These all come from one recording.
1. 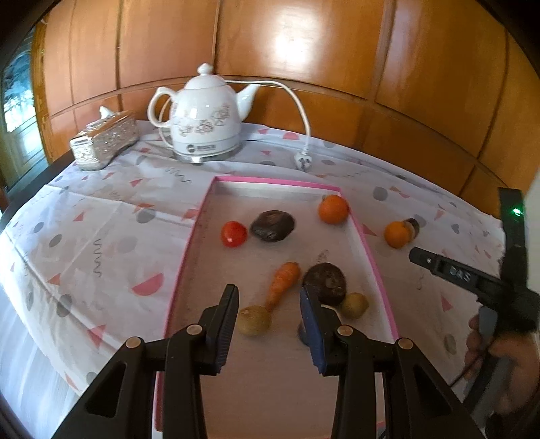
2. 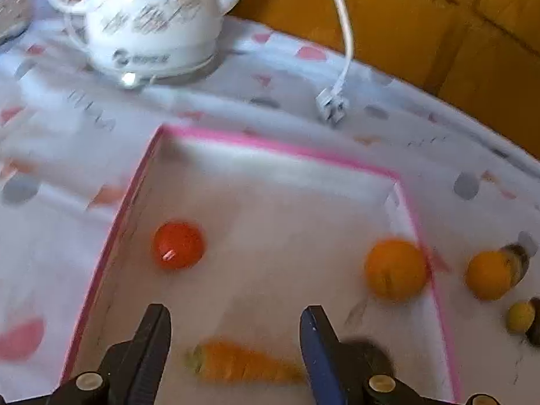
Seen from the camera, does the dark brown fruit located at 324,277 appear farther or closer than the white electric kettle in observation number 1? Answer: Closer
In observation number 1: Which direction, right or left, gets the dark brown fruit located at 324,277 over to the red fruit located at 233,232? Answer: Left
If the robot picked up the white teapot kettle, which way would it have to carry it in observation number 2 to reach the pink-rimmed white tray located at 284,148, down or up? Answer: Down
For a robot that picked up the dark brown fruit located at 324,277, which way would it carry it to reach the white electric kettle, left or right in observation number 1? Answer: Left
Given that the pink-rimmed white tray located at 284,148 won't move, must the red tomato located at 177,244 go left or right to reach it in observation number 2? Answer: Right
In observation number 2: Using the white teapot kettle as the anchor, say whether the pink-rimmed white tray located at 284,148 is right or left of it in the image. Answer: Right
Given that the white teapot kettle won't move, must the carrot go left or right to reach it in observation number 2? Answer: Left
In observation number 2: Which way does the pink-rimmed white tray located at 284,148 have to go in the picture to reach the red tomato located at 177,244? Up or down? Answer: Down
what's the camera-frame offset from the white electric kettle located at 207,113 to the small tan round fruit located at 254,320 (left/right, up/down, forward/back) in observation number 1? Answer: Right by 9.7 cm / down by 28.1 cm / back by 15.9 cm
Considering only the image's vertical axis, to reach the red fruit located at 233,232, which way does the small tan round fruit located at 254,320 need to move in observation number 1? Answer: Up
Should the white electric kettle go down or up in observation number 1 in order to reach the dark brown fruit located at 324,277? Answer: Down
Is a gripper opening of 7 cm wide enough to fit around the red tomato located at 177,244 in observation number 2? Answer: Yes
